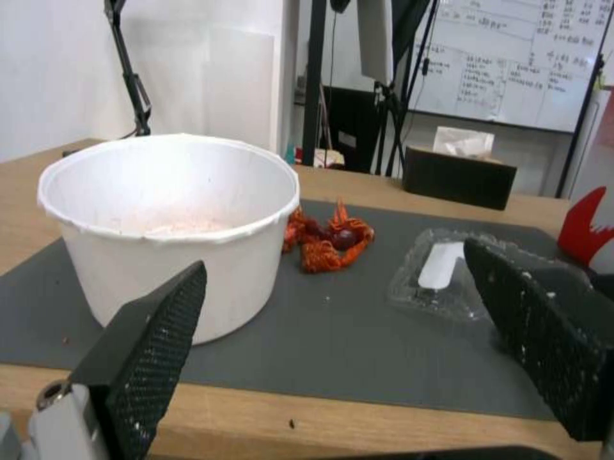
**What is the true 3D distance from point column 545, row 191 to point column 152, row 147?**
approximately 344.2 centimeters

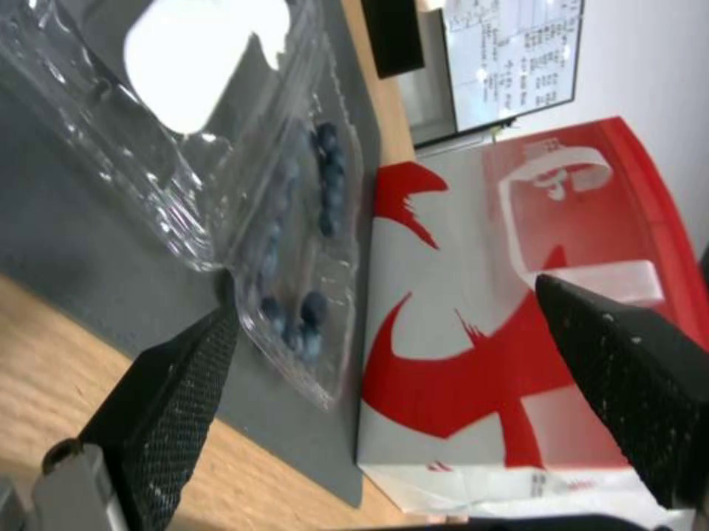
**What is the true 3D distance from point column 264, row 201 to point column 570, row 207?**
approximately 28.2 centimeters

